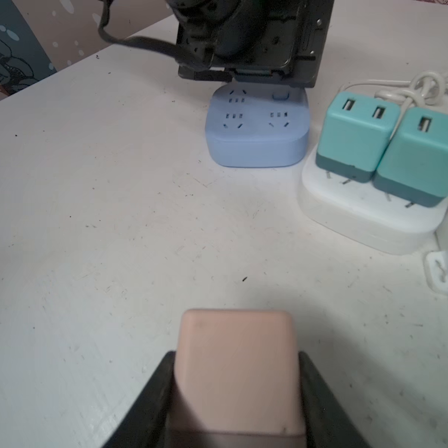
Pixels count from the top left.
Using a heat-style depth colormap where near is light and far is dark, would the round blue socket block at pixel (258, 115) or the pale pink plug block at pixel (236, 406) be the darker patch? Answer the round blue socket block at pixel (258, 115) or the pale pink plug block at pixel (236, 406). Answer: the round blue socket block
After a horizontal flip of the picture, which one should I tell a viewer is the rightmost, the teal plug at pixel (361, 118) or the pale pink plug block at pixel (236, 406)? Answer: the pale pink plug block
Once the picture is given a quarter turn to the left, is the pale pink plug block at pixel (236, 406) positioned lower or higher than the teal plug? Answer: lower
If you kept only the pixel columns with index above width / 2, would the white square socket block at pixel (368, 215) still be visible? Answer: yes
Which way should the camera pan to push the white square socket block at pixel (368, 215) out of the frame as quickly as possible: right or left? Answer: left
